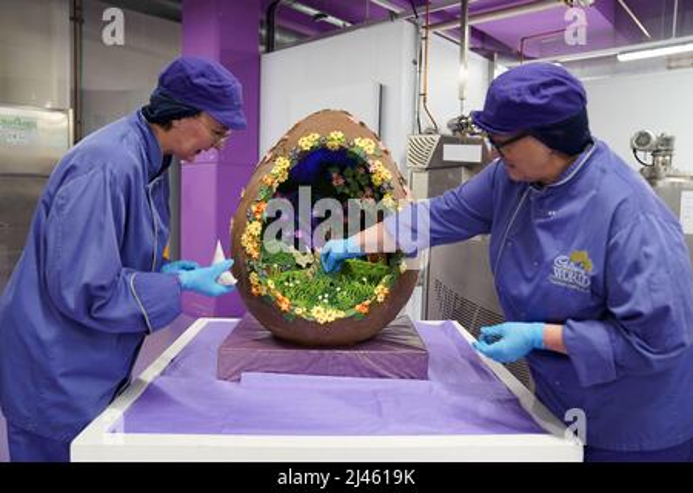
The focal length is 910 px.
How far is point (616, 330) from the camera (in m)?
1.973
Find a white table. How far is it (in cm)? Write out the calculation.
Pixel: (321, 444)
Edge pixels: (85, 430), (579, 444)
Size in the image = sqrt((579 - 85)^2 + (444 - 430)^2) = 494 px
True size: about 107.3 cm
Depth = focal length * true size / size in the image = 910 * 107.3 / 494 = 197.7 cm
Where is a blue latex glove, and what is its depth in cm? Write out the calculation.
Pixel: (510, 341)
Edge pixels: (473, 345), (542, 335)
Size in the image = sqrt((542 - 473)^2 + (345 - 335)^2) = 70 px
True size: about 15.8 cm
Depth = focal length * true size / size in the image = 910 * 15.8 / 70 = 205.4 cm
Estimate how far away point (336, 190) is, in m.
2.802
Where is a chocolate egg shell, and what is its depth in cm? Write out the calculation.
Pixel: (250, 211)
Edge pixels: (311, 116), (318, 344)
Size in the image = sqrt((318 - 311)^2 + (344 - 116)^2) = 228 px
True size: about 62.3 cm
Depth = focal length * true size / size in the image = 910 * 62.3 / 228 = 248.7 cm
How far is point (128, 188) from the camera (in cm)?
215.5
